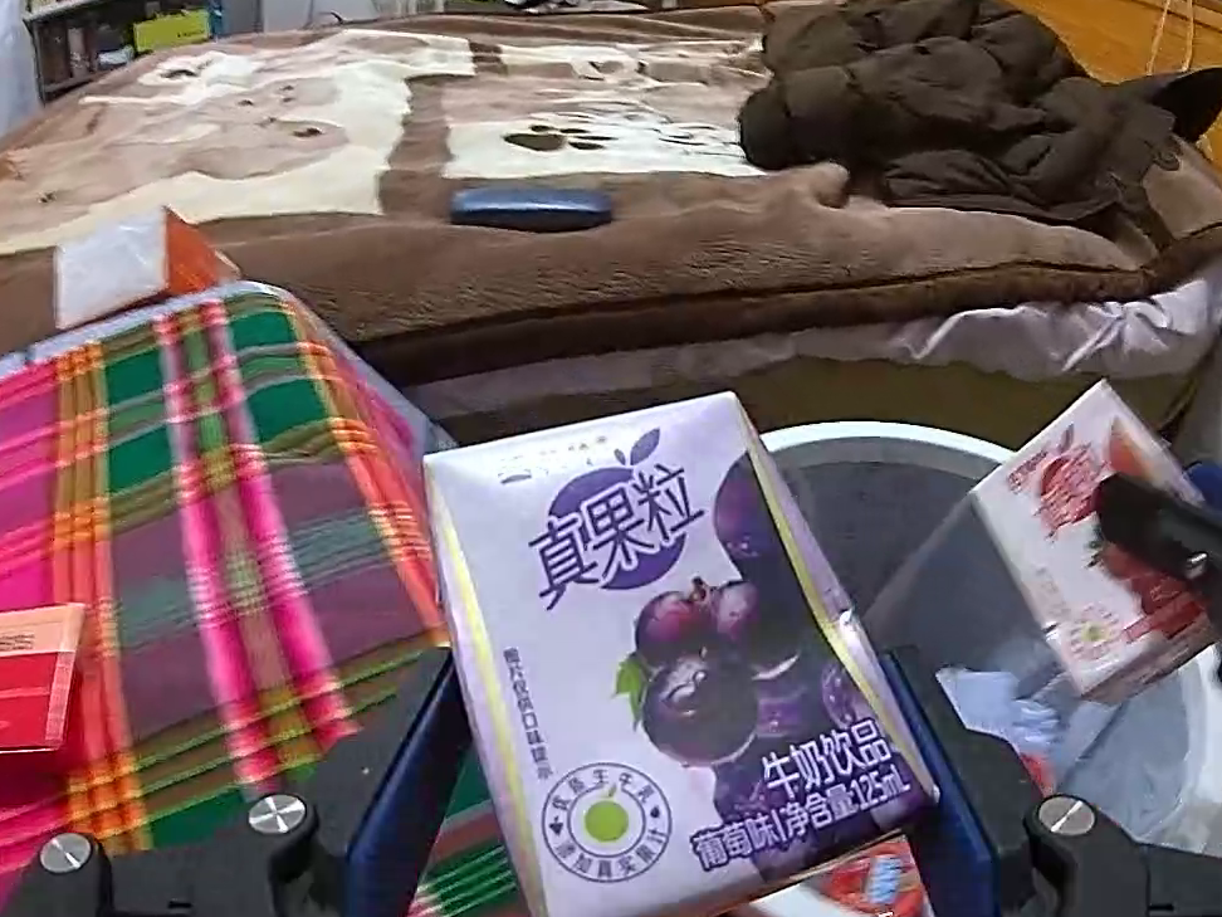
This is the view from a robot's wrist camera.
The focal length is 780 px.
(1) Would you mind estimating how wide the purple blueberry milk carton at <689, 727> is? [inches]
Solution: Close to 2.0 in.
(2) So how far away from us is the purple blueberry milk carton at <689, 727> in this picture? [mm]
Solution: I'd say 88 mm.
